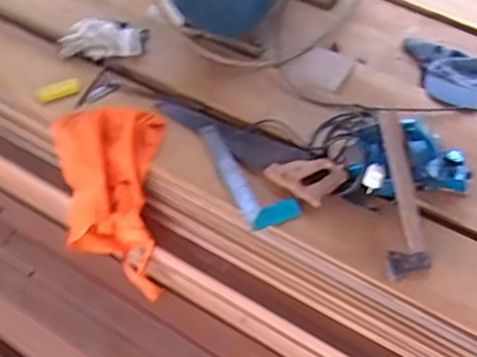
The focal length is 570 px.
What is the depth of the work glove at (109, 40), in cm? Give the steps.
Edge pixels: (59, 39), (144, 48)
True size: about 22.9 cm
Apparent size = sqrt((144 - 59)^2 + (48 - 39)^2) = 85 px
Depth = focal length * true size / apparent size = 570 * 22.9 / 85 = 153.6 cm
